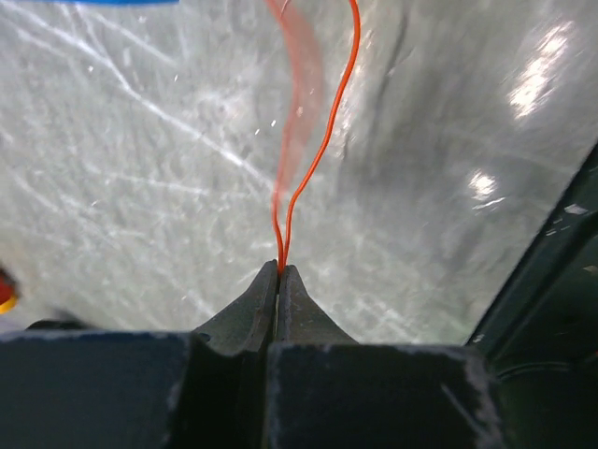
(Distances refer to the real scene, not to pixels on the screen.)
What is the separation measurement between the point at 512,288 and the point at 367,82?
122 mm

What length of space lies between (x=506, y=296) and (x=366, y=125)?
0.364 feet

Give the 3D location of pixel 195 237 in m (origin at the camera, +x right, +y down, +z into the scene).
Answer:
(-0.068, 0.007, 0.245)

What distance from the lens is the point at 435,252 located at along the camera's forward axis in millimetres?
184

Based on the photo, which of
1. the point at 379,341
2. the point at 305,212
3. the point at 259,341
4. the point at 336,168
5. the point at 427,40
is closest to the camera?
the point at 259,341

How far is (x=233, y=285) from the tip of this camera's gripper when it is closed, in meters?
0.118

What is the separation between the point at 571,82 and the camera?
0.128m

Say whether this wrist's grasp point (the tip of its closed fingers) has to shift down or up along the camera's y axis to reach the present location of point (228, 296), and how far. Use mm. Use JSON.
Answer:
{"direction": "down", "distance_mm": 33}

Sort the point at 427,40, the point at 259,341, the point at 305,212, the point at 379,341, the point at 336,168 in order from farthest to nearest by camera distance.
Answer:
1. the point at 379,341
2. the point at 305,212
3. the point at 336,168
4. the point at 427,40
5. the point at 259,341

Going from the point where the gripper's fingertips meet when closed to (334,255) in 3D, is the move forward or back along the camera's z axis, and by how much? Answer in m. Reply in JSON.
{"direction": "forward", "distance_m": 0.060}

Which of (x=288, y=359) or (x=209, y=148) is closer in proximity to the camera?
(x=288, y=359)

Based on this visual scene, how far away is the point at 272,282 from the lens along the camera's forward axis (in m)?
0.116

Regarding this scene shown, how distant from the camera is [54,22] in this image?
0.196 meters

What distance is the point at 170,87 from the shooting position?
190mm

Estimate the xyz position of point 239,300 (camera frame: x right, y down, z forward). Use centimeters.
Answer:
(-1.6, 2.0, 10.0)

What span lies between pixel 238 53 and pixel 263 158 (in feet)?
0.168

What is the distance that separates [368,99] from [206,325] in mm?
118

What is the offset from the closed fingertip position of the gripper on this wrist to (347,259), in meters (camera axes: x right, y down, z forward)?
(0.034, 0.001, 0.059)

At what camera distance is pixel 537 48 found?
12.7 centimetres

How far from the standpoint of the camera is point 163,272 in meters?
0.280

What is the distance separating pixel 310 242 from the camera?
21.1 centimetres

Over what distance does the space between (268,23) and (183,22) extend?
4.4cm

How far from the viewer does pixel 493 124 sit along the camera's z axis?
14.5cm

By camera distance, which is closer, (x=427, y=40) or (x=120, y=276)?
(x=427, y=40)

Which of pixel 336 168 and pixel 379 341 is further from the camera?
pixel 379 341

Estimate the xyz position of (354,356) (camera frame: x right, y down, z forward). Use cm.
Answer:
(0.5, 1.2, 3.3)

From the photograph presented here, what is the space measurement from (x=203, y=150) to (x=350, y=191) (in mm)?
86
